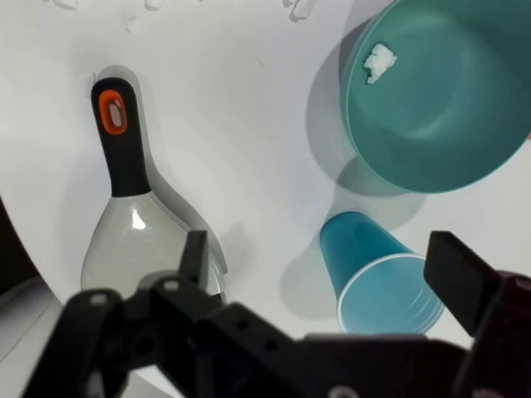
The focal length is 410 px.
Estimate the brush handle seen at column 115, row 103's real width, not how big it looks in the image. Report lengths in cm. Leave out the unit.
3.4
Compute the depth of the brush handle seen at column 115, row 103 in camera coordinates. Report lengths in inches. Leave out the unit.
13.4
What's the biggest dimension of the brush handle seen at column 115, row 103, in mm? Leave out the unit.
103
